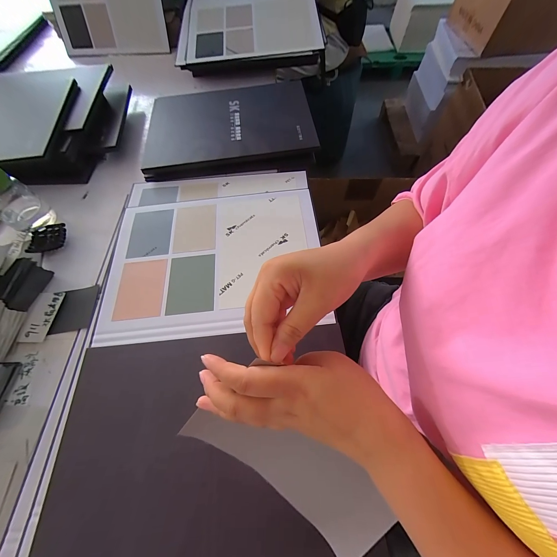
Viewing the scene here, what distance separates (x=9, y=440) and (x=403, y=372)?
0.53 m

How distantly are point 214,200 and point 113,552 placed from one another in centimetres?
51.6

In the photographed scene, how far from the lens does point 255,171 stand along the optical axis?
548 millimetres

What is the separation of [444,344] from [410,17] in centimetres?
270.8

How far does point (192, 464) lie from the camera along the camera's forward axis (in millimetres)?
312

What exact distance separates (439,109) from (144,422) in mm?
1799

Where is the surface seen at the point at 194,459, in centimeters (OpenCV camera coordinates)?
(-10.7, 23.2, 31.5)

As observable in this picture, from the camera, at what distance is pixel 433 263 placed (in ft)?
0.68

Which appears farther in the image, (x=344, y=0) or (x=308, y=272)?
(x=344, y=0)

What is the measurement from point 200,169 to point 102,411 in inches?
18.84

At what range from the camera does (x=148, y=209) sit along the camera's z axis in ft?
1.69

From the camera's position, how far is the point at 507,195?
172 mm

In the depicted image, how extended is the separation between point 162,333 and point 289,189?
0.36 meters

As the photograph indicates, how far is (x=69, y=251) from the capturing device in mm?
500

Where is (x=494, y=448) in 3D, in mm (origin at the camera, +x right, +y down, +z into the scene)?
(139, 109, 159)

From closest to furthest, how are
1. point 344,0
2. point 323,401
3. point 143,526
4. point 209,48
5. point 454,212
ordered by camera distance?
point 323,401 < point 454,212 < point 143,526 < point 209,48 < point 344,0

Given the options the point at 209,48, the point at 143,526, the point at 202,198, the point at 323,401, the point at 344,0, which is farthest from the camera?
the point at 344,0

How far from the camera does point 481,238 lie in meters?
0.18

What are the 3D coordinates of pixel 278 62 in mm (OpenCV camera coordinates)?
(1, -616, 701)

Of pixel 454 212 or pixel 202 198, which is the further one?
pixel 202 198

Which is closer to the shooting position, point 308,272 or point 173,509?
point 308,272

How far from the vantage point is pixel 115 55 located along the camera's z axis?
38.71 inches

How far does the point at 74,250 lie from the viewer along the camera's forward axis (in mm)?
500
